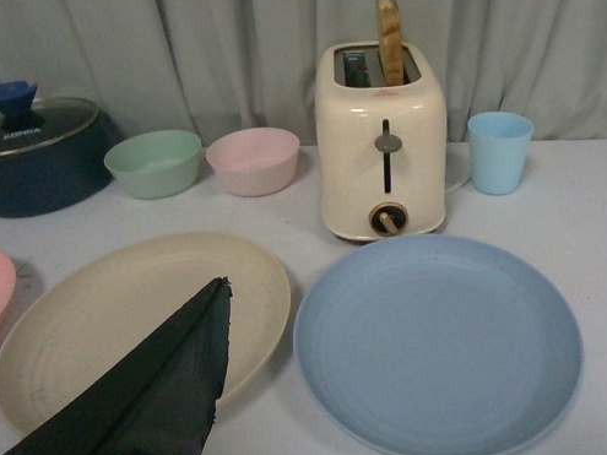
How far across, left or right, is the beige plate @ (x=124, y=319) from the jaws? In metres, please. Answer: left by 0.228 metres
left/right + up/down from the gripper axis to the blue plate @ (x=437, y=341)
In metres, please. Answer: right by 0.048 metres, down by 0.256 metres
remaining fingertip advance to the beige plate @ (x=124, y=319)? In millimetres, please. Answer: roughly 233 millimetres
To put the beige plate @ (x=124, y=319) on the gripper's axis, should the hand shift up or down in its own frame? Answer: down
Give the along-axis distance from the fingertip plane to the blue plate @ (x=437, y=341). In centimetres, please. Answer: roughly 20.5 centimetres
